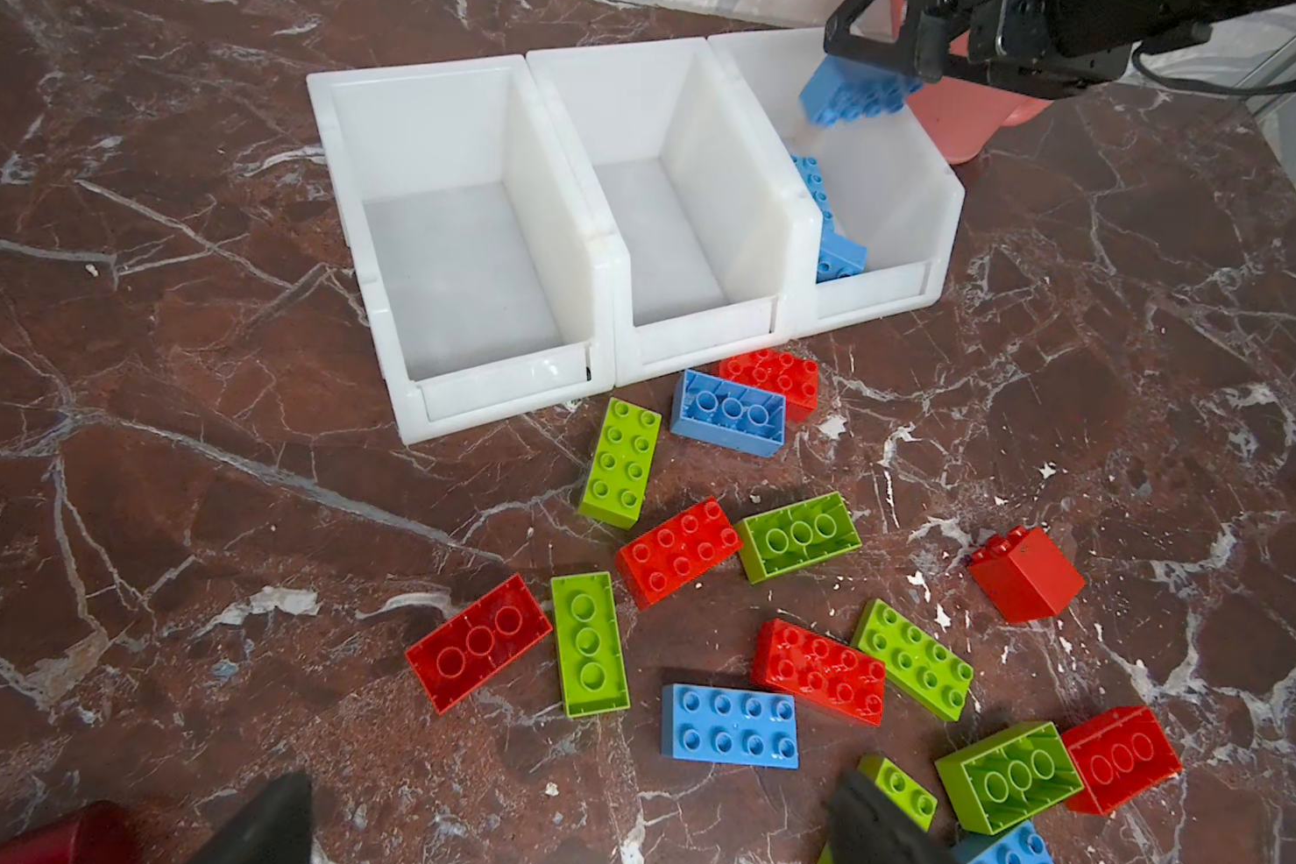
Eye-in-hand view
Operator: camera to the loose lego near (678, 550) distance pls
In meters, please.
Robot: 0.316
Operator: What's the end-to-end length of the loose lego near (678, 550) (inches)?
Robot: 2.5
